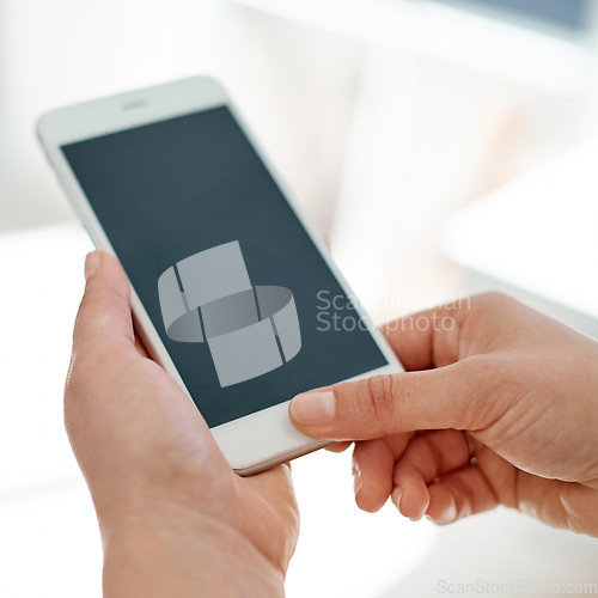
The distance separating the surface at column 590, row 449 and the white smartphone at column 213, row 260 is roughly 5.5 inches.
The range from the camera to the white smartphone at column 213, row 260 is 14.1 inches.
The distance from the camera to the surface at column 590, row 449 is 12.9 inches.
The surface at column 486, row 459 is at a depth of 14.7 inches.
